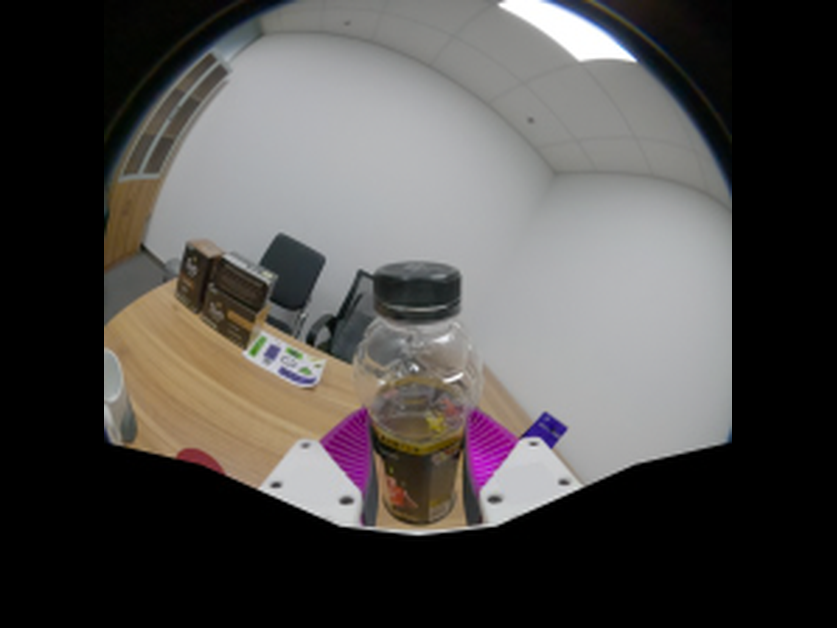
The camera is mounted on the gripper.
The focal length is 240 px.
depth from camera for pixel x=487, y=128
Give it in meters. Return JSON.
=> {"answer_m": 1.55}
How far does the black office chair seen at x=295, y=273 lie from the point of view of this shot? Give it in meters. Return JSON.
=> {"answer_m": 1.31}
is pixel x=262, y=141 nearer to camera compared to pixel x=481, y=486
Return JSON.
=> {"answer": false}
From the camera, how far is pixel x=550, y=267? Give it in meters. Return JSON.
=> {"answer_m": 1.58}
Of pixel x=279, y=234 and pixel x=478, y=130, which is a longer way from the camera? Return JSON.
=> {"answer": "pixel x=478, y=130"}
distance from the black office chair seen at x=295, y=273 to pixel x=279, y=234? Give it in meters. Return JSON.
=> {"answer_m": 0.28}
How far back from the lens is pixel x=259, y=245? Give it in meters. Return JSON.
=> {"answer_m": 1.42}
